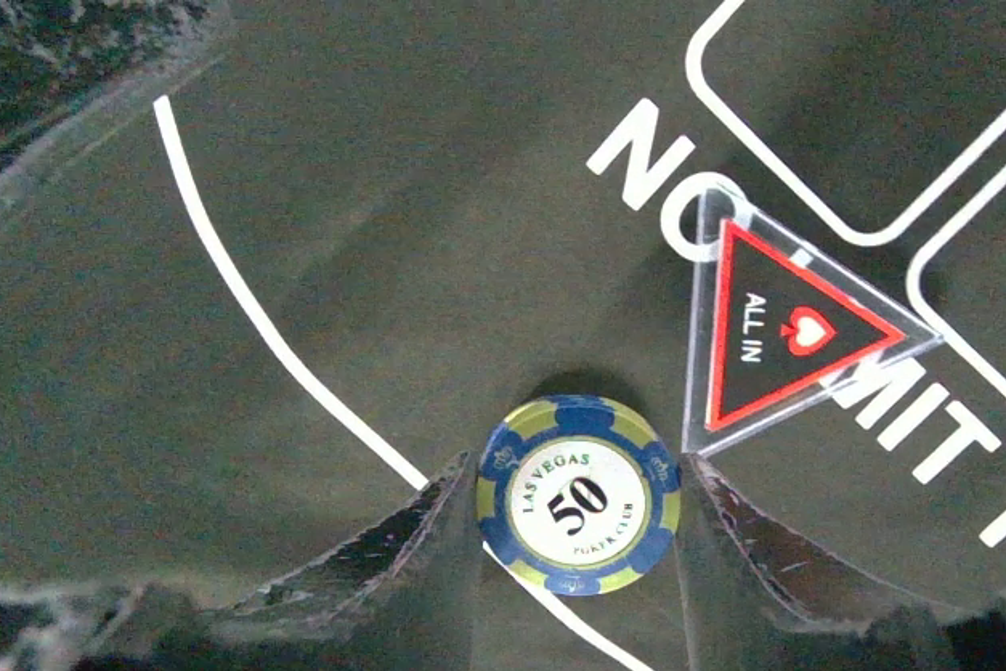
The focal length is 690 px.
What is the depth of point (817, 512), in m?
0.189
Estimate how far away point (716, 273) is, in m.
0.172
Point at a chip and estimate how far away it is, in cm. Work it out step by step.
Pixel: (578, 474)
Edge pixels: (578, 395), (578, 594)
Size in the image = 594 - 395 = 199 px
Actual size ≈ 4.0 cm
Depth = focal length · actual size / size in the image = 690 · 4.0 / 199 = 13.9 cm
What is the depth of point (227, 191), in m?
0.182
